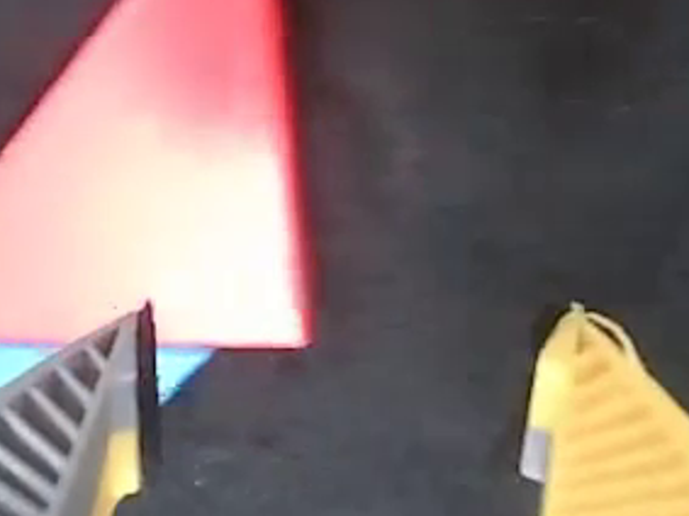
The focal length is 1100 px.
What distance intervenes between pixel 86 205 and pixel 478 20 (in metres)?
0.061

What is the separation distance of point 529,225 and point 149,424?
2.66 inches

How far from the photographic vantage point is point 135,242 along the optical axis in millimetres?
161

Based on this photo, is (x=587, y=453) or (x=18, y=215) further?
(x=18, y=215)

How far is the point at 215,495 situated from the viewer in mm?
192

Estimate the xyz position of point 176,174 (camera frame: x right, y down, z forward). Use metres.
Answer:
(-0.024, -0.012, 0.155)

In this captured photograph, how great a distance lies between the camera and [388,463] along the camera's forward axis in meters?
0.184

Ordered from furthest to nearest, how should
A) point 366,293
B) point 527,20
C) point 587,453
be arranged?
point 366,293 > point 527,20 > point 587,453

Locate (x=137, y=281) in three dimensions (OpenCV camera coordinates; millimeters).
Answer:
(-31, 4, 164)

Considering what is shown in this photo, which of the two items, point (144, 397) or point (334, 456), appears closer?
point (144, 397)

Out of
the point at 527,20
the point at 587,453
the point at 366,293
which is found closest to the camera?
the point at 587,453

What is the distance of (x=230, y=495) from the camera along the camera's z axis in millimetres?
191

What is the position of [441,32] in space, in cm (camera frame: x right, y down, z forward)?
(1.3, -3.1, 15.1)

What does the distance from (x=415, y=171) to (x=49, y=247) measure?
2.19 inches

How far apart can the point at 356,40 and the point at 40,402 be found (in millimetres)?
70

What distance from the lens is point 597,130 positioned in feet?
0.510

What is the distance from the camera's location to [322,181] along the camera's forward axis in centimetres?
16.3

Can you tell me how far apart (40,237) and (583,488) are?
90 millimetres

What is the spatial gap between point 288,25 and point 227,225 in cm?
3.0

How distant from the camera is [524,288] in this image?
16.8 cm

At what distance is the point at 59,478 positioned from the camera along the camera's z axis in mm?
100

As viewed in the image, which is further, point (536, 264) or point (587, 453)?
point (536, 264)

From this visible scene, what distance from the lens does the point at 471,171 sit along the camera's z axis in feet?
0.525
